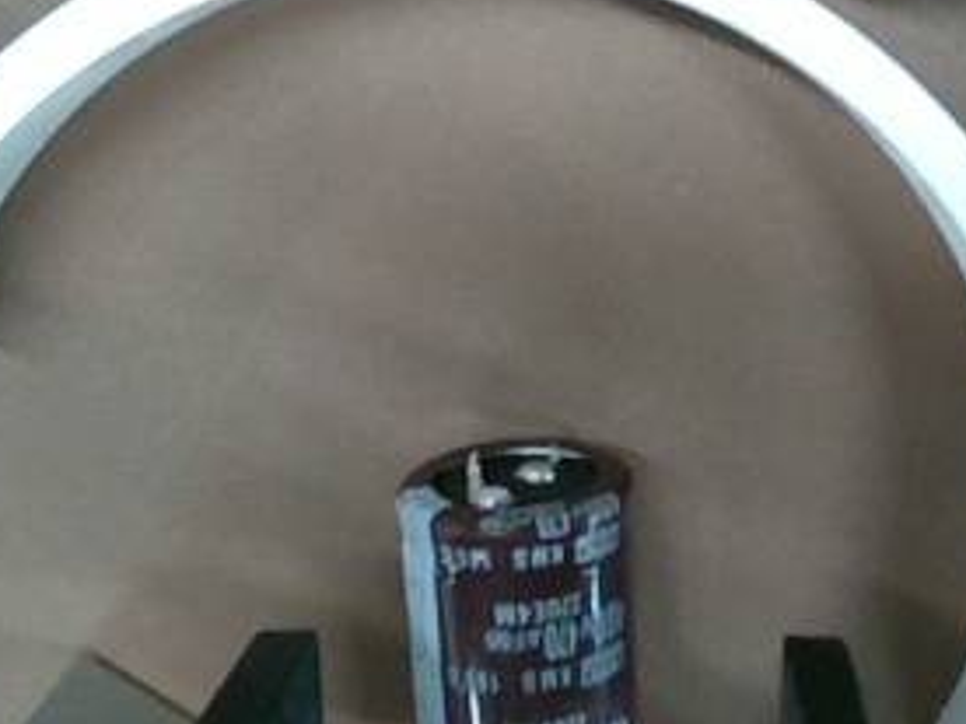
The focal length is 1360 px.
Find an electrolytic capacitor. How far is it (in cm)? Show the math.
Position in the image: (516, 529)
Endpoints: (414, 655), (630, 645)
Apparent size = √((630 − 414)² + (655 − 645)²) = 216 px
True size ≈ 2.7 cm
Depth = focal length × true size ÷ apparent size = 1360 × 2.7 ÷ 216 = 17.0 cm
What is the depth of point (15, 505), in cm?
19.1
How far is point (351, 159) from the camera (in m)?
0.181
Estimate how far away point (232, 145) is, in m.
0.181
